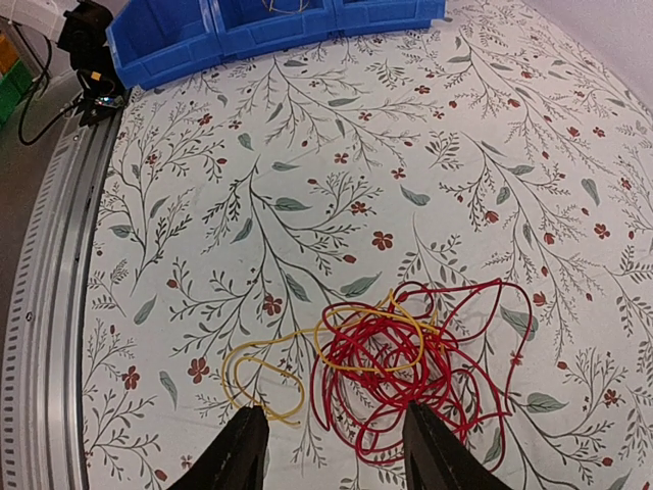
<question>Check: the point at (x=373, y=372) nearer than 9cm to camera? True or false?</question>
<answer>False</answer>
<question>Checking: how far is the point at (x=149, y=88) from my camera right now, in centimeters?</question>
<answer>The depth is 42.8cm.</answer>
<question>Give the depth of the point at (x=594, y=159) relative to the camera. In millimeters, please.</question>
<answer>Maybe 278mm.</answer>
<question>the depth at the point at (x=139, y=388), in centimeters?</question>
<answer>It's roughly 22.6cm from the lens.</answer>
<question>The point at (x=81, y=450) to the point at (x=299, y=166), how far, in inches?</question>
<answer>12.6in or so.</answer>
